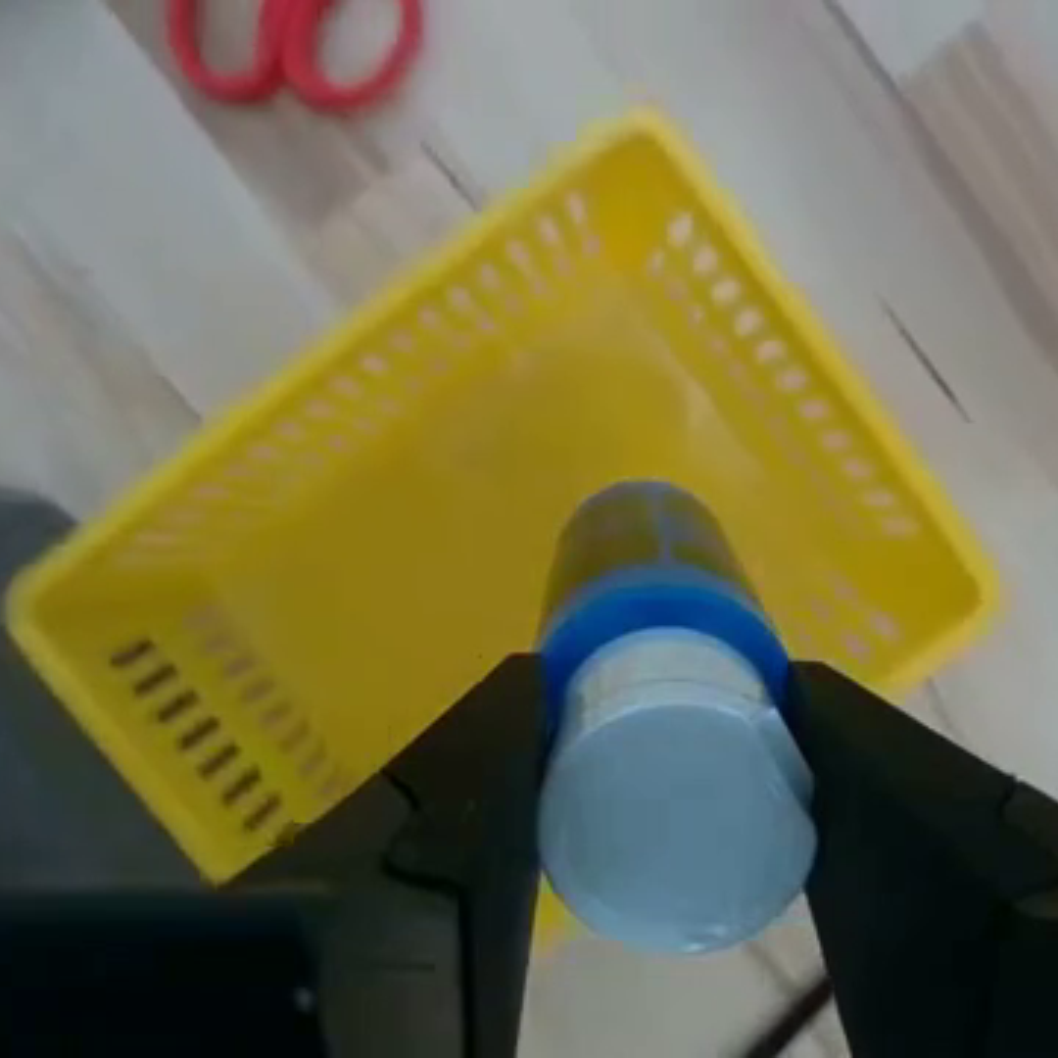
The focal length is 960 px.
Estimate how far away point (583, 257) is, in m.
0.21
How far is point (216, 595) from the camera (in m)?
0.23
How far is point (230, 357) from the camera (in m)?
0.23
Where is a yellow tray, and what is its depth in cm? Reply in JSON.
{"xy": [342, 559], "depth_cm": 22.9}
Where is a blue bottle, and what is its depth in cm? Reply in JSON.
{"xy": [648, 721], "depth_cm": 8.7}
